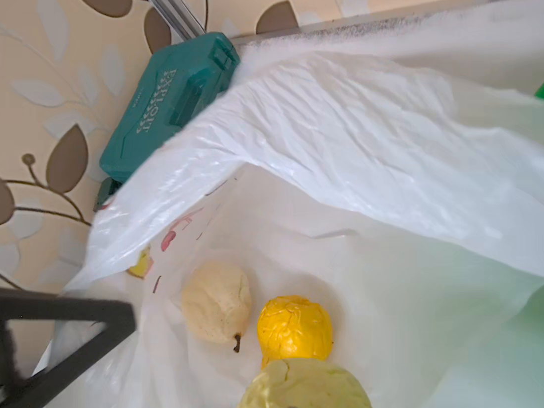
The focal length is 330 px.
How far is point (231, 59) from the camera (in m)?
0.548
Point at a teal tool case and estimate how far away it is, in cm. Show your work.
Location: (189, 69)
Opposite edges: (104, 150), (226, 38)
Apparent span = √((226 - 104)² + (150 - 38)²) = 166 px
Physical span ≈ 27.1 cm
Depth = focal length · physical span / apparent span = 330 · 27.1 / 166 = 53.9 cm
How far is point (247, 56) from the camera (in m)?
0.554
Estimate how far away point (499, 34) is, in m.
0.333
